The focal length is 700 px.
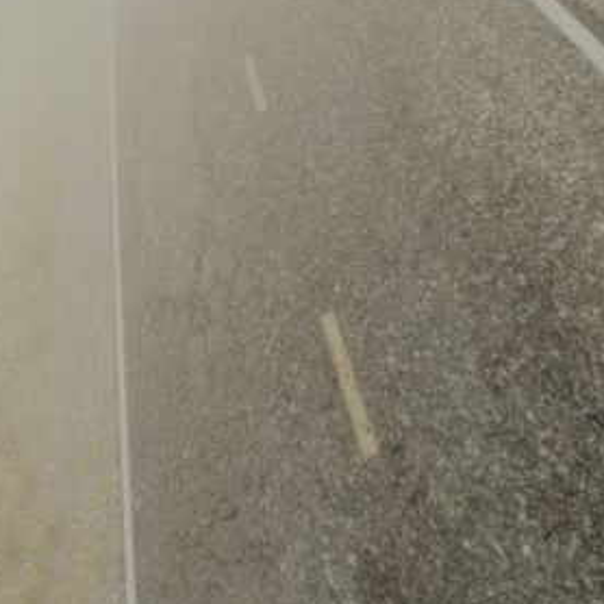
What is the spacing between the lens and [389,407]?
23.5ft

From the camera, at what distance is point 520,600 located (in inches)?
229

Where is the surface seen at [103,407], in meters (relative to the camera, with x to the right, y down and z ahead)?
(-3.12, 1.63, 10.55)

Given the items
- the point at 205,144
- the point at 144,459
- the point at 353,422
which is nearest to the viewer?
the point at 353,422

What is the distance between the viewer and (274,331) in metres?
8.55

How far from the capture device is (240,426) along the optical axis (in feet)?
27.1

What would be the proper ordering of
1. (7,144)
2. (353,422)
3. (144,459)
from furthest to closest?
(7,144) → (144,459) → (353,422)

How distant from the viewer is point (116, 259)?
11.9 meters

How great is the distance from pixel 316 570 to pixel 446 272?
10.3 feet

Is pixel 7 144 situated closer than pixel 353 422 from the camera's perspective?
No

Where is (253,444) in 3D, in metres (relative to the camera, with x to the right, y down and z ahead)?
(-0.61, 1.58, 8.04)

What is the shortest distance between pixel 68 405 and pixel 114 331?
57.8 inches

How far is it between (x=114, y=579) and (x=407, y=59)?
25.0ft

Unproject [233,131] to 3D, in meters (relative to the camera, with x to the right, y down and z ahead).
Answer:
(-1.14, -2.75, 10.98)

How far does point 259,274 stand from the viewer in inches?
360

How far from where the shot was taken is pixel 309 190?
9.23 m

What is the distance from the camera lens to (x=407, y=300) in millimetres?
7564

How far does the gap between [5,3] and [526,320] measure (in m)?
24.8

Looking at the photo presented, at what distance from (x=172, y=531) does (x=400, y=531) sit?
303 cm

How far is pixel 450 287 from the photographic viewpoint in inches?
288

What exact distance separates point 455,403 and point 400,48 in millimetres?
4939

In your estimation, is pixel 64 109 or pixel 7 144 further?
pixel 7 144

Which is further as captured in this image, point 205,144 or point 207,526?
point 205,144
